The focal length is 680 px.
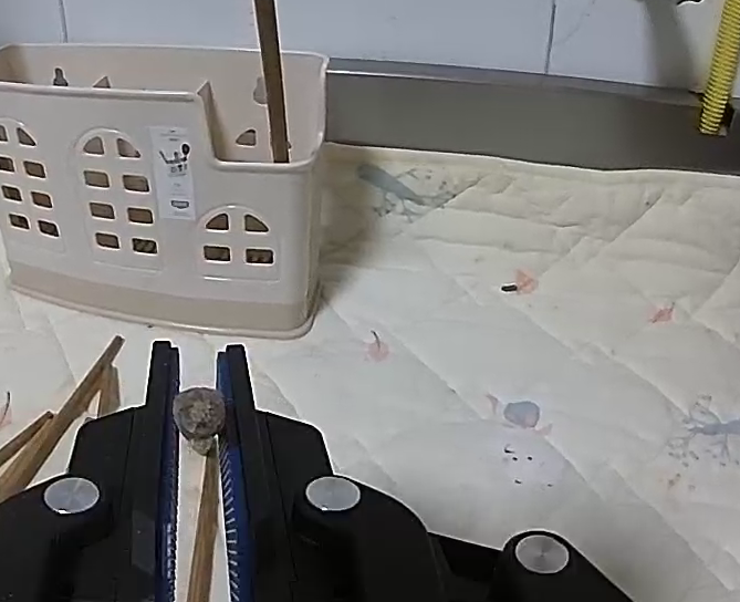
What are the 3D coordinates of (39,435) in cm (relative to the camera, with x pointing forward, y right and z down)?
(29.8, -15.5, 7.0)

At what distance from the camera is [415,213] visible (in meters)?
0.44

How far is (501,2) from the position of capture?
39.2 cm

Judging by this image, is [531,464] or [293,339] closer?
[531,464]

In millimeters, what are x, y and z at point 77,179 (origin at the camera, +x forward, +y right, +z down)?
(321, -148, -61)

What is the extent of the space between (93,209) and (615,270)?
12.73 inches

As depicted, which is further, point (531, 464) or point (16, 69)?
point (16, 69)

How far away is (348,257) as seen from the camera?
43.1cm

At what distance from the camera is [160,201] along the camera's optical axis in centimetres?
32.3

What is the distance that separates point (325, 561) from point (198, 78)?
0.32m

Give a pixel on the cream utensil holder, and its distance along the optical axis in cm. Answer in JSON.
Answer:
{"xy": [147, 178], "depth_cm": 31.5}

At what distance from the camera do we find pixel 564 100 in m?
0.40

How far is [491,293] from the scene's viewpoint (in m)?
0.42

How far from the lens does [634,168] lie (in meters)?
0.43

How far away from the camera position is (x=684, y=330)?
0.40 metres

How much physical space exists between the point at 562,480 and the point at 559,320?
119 mm

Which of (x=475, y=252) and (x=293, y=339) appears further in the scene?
(x=475, y=252)

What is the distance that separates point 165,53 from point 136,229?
0.10m
